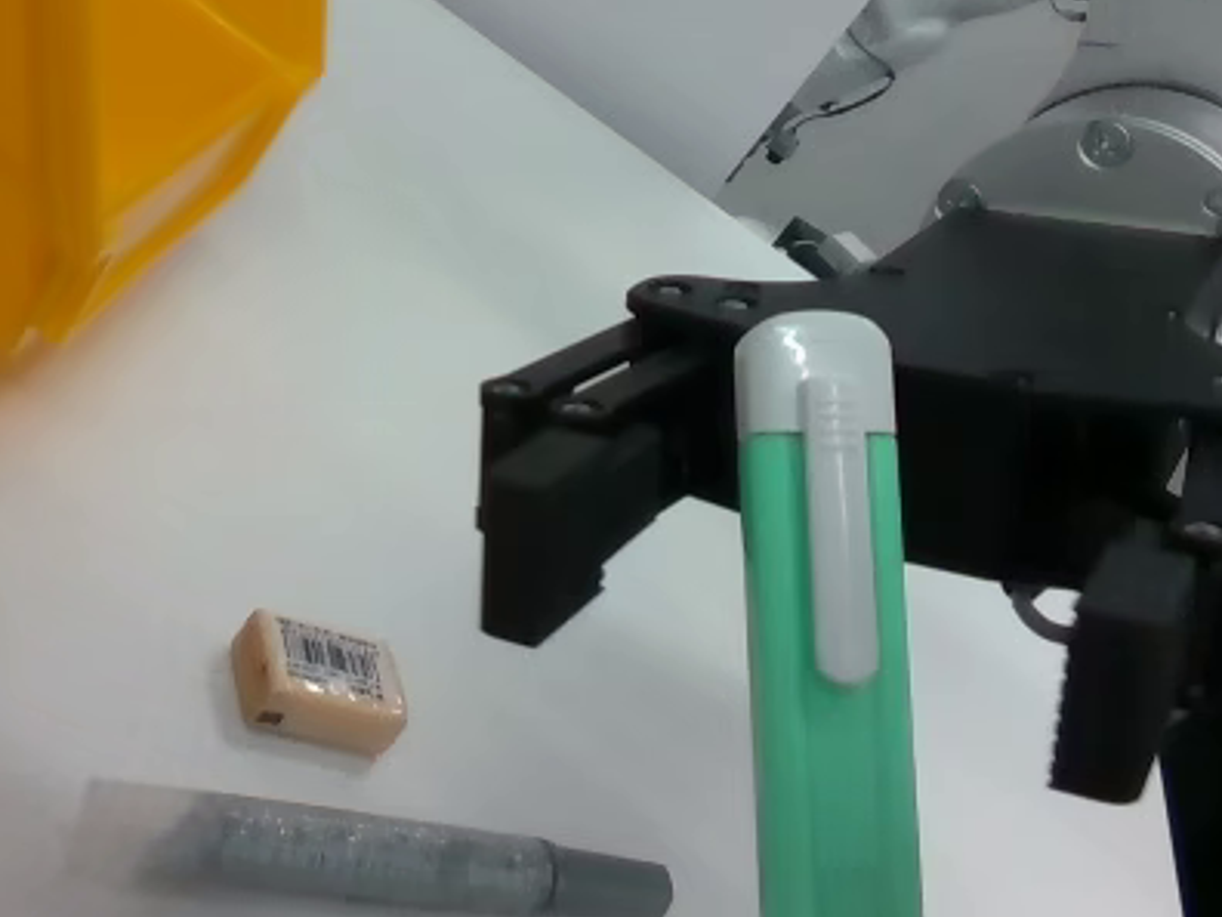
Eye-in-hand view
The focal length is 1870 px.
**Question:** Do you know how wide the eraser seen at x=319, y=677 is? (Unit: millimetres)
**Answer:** That'd be about 23 millimetres.

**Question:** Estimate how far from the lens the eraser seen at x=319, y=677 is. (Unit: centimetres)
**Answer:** Its depth is about 36.7 centimetres.

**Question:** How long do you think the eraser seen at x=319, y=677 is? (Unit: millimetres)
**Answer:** Maybe 36 millimetres.

